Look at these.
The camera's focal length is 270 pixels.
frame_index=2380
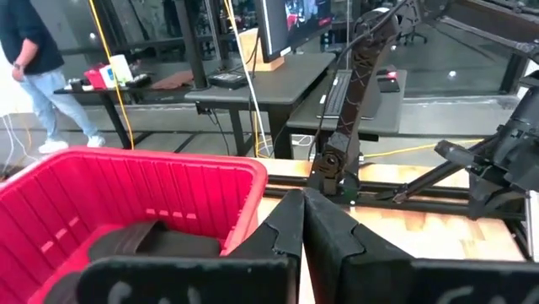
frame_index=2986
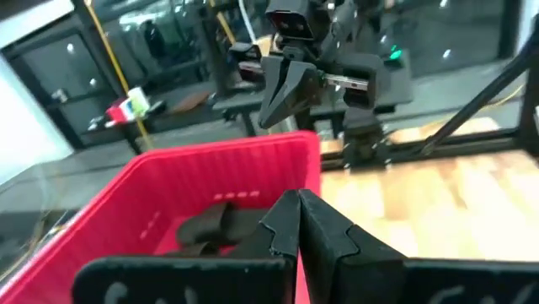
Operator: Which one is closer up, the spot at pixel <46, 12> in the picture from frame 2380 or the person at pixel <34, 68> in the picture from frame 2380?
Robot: The person at pixel <34, 68> in the picture from frame 2380.
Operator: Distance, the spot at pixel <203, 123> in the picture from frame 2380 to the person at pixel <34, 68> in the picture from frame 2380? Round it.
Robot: 1.6 meters.
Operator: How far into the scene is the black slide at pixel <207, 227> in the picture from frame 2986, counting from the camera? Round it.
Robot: 0.6 meters.
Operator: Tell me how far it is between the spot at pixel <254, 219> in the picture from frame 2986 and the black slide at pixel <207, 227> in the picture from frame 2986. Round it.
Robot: 0.1 meters.
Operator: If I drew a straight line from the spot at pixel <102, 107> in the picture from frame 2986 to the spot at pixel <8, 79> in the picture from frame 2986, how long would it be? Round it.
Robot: 1.3 meters.
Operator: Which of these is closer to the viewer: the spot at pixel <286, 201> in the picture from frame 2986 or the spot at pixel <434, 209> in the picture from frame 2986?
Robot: The spot at pixel <286, 201> in the picture from frame 2986.
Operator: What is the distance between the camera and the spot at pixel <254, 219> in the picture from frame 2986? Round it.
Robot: 0.6 meters.
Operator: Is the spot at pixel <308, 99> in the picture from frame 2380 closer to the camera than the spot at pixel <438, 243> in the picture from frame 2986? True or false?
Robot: False.
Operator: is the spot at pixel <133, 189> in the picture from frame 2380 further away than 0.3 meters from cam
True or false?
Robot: True.
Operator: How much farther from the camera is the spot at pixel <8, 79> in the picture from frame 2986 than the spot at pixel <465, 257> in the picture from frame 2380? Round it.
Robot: 3.4 meters.
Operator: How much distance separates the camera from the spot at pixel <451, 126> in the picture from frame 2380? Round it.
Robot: 2.9 meters.
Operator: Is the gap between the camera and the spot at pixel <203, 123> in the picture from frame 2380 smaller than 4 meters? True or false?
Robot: True.
